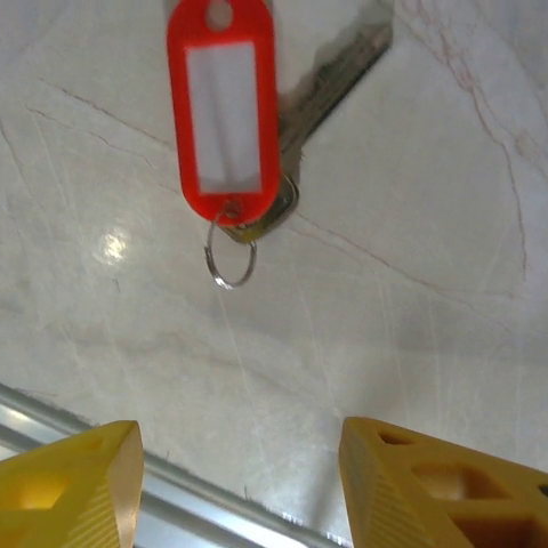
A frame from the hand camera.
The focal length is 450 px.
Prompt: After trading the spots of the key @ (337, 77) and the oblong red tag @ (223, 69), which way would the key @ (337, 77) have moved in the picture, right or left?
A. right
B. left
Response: B. left

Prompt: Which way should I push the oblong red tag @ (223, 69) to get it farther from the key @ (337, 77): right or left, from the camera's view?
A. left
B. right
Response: A. left

